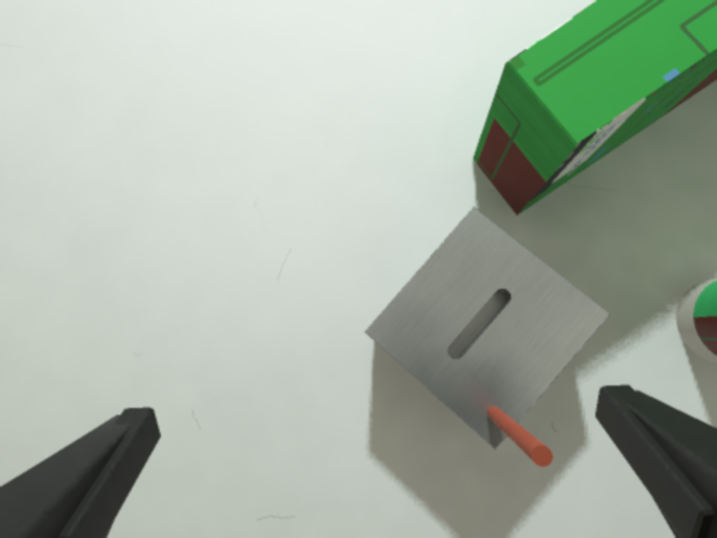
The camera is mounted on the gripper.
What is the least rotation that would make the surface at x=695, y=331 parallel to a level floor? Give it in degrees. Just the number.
89
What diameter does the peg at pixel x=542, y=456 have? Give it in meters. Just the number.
0.005
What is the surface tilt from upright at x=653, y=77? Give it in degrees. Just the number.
90
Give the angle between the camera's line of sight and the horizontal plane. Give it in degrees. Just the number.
79
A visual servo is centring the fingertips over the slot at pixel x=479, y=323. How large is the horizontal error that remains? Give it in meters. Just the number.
0.043
